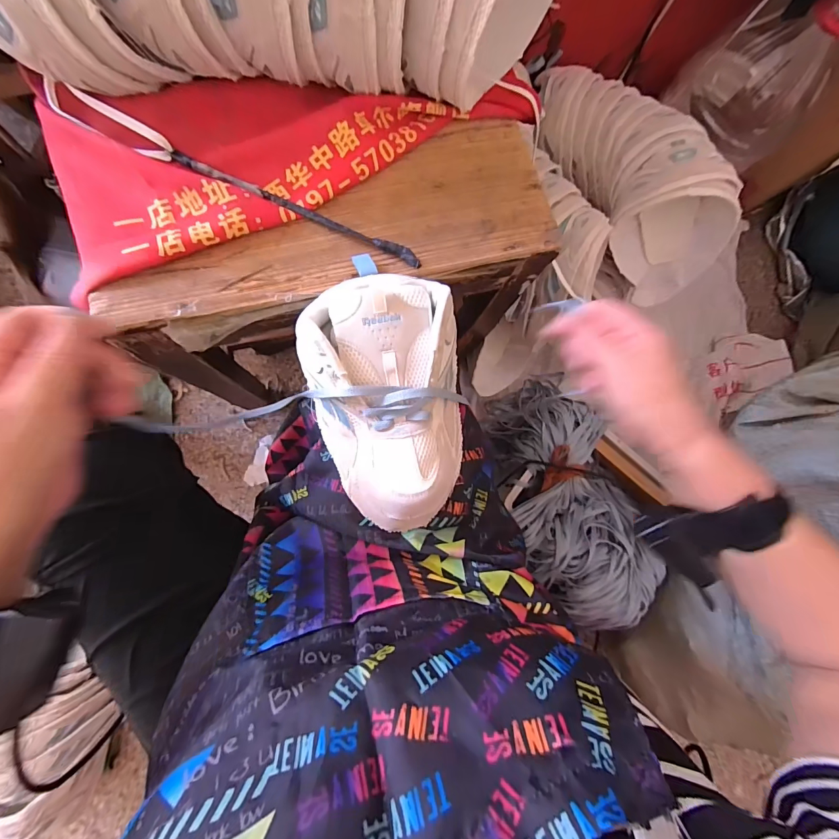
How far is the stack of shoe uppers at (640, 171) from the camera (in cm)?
59.1
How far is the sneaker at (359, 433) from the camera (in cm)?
34.3
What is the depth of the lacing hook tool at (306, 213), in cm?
34.2
